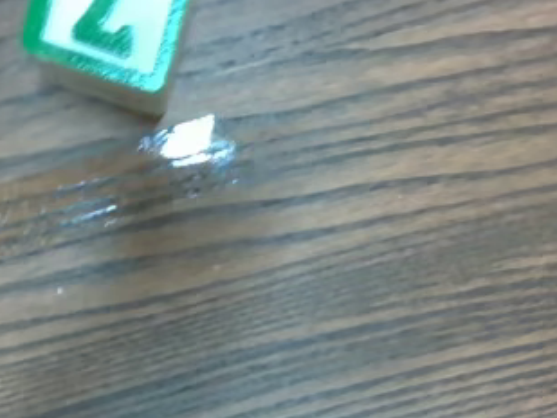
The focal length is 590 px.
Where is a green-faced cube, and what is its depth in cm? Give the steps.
Pixel: (107, 11)
Edges: (30, 8), (179, 42)
Size in the image = sqrt((179 - 30)^2 + (42 - 8)^2) = 153 px
True size: about 2.9 cm
Depth = focal length * true size / size in the image = 590 * 2.9 / 153 = 11.2 cm
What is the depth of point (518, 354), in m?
0.173
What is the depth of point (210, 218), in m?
0.155
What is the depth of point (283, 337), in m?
0.163
